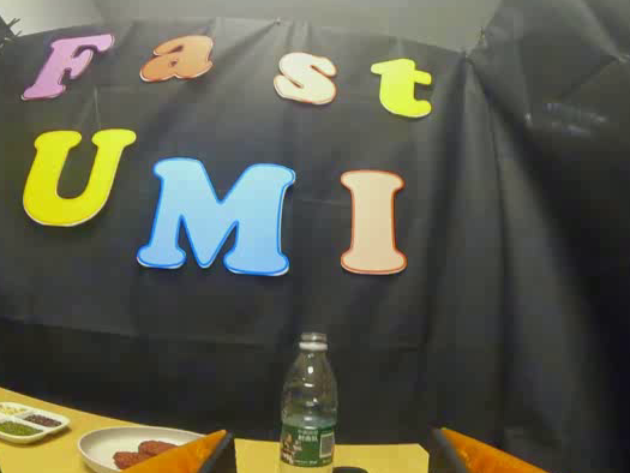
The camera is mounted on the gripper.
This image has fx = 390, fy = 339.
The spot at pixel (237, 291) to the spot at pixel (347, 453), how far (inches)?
They're about 18.4 in apart.
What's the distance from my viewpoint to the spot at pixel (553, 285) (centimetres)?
69.6 cm, roughly.
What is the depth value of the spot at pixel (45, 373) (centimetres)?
That's 76.3 cm.
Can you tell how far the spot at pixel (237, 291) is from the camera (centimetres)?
I'd say 85.4 cm.
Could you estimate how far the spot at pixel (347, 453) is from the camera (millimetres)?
Roughly 524 mm from the viewpoint.
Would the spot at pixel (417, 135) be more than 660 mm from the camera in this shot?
Yes.
